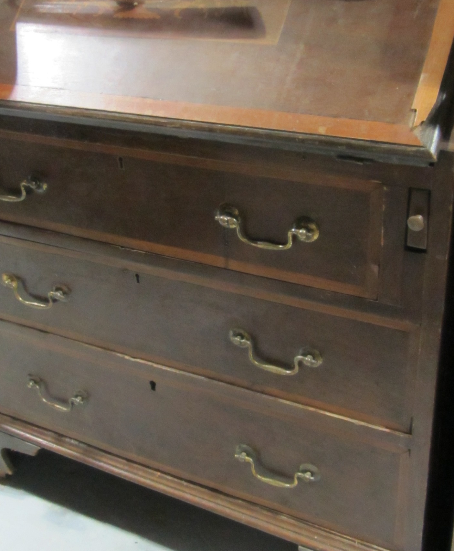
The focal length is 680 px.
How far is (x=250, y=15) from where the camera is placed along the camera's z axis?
90 cm

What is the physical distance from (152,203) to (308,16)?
0.33 metres

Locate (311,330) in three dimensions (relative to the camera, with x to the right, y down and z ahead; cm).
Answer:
(12, 8, 95)

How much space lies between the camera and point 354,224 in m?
0.84

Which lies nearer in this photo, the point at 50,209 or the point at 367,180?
the point at 367,180

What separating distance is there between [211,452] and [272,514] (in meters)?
0.14

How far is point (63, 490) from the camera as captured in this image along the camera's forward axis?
1.48 m

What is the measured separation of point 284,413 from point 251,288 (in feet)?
0.72

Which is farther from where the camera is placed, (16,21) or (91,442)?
(91,442)

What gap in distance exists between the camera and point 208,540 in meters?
1.37

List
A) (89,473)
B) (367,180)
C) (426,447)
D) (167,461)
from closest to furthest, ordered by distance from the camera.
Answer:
(367,180) < (426,447) < (167,461) < (89,473)

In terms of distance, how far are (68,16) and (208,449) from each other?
2.43 ft

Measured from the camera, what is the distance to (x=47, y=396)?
1.29 m

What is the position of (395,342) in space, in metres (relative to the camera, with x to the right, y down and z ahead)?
(0.22, 0.09, 0.90)

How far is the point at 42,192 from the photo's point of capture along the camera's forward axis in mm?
1042

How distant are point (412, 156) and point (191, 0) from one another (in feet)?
1.40

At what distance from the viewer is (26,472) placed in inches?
60.0

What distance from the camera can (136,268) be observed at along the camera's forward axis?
1037 mm

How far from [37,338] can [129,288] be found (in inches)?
10.5

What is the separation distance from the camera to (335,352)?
95cm

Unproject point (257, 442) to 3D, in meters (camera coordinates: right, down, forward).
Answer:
(0.05, 0.27, 1.11)

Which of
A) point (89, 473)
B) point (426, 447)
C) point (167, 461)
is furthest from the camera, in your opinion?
point (89, 473)
